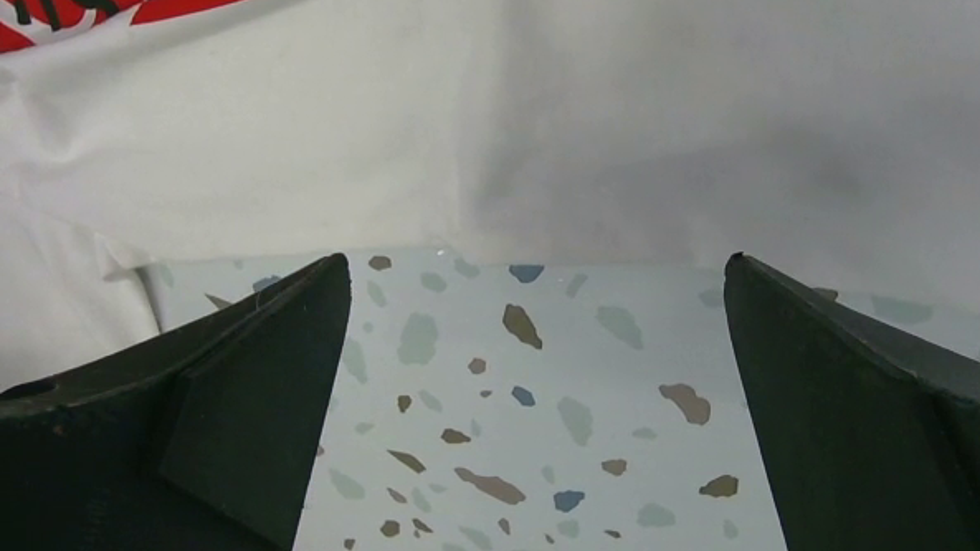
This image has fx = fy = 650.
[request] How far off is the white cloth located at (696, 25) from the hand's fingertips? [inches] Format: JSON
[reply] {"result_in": 3.2}
